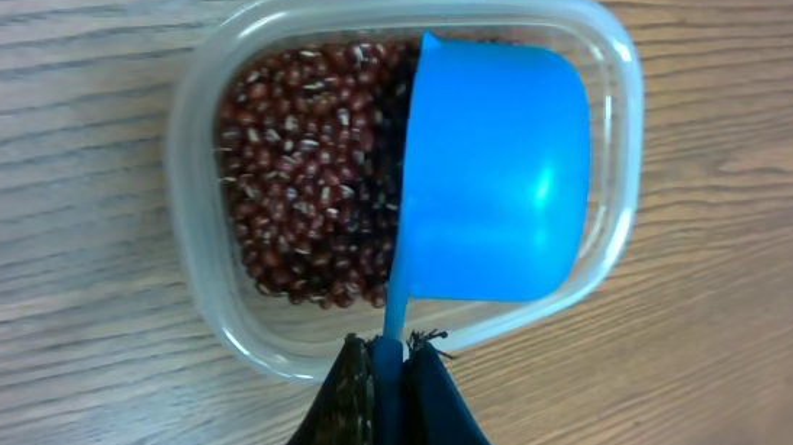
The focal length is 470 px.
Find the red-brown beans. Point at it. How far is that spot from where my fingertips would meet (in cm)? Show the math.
Where the fingertips would meet: at (400, 364), depth ≈ 9.5 cm
Red-brown beans: at (305, 181), depth ≈ 15.0 cm
Forward = object depth - fingertip depth = 15.0 - 9.5 = 5.5 cm
Right of the fingertips ≈ -3.0 cm
Down from the fingertips ≈ -3.8 cm
Distance = √(forward² + right² + down²) = √(5.5² + (-3.0)² + (-3.8)²) = 7.3 cm
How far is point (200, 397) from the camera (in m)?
0.205
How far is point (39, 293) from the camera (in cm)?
17.1
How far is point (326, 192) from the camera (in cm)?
15.2
